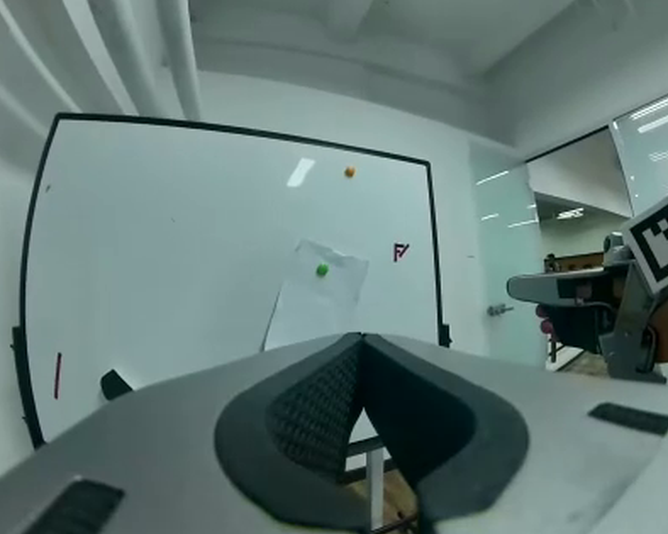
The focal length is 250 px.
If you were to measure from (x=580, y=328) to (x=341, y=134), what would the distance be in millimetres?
1654

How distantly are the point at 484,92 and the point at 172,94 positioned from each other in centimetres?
306.6

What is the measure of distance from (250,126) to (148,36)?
0.832m

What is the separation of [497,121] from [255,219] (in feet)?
9.719

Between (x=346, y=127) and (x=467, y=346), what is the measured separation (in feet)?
5.893

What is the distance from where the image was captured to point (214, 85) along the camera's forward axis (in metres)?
1.289

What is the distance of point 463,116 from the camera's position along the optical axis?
2029 millimetres

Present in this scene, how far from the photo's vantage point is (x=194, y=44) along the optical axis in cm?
127.5

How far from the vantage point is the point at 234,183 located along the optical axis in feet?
2.035

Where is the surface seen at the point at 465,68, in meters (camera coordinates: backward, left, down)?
(-2.091, -1.477, -2.203)

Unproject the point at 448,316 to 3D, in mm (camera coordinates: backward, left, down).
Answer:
(-1709, -788, 367)

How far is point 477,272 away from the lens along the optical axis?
1.821 meters

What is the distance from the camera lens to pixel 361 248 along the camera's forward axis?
29.04 inches

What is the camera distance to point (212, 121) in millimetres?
1286

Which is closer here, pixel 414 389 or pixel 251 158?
pixel 414 389

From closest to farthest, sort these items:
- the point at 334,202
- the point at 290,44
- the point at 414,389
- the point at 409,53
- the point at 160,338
the point at 414,389 < the point at 160,338 < the point at 334,202 < the point at 290,44 < the point at 409,53

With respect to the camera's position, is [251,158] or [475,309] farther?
[475,309]

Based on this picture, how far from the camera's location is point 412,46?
6.114 ft

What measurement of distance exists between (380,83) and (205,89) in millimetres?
1368

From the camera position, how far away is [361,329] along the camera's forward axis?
73.1 centimetres

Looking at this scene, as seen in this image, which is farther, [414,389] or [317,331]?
[317,331]

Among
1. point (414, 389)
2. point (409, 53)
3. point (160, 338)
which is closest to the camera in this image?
point (414, 389)

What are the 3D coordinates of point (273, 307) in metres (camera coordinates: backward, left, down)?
(-0.652, 0.150, 0.104)
